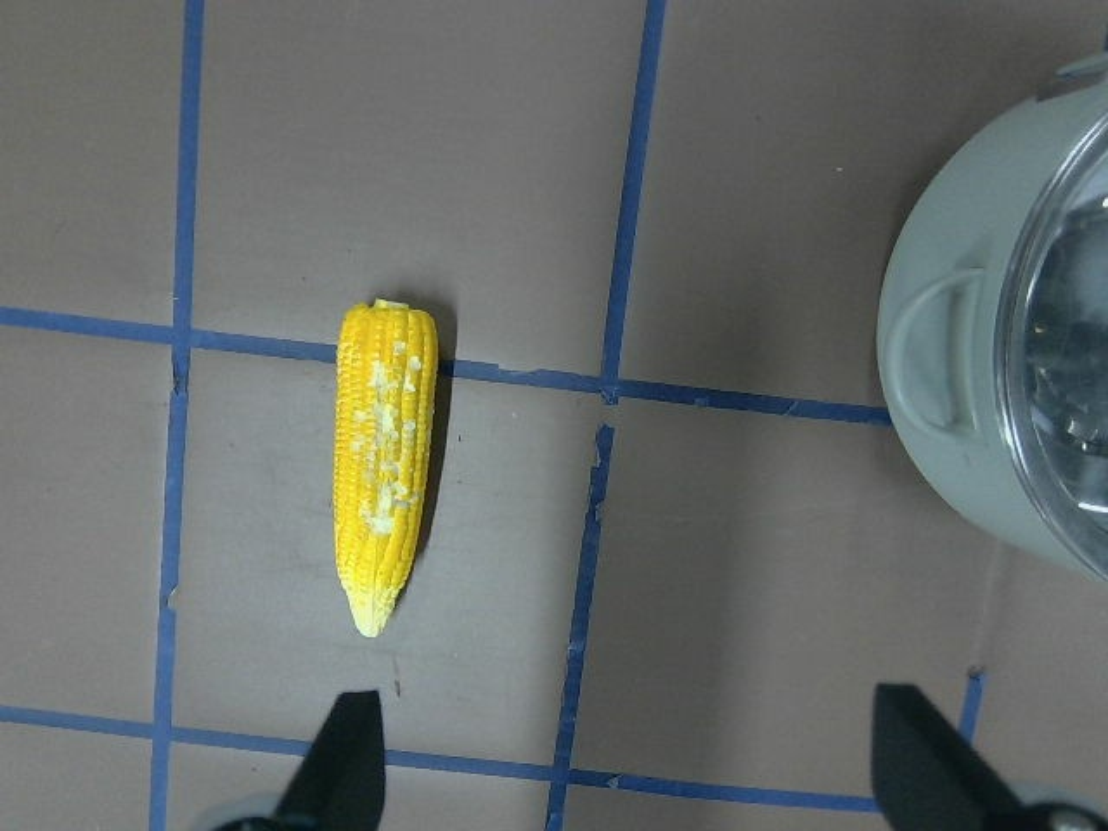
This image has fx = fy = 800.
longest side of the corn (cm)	18
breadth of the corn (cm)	5
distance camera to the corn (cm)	40
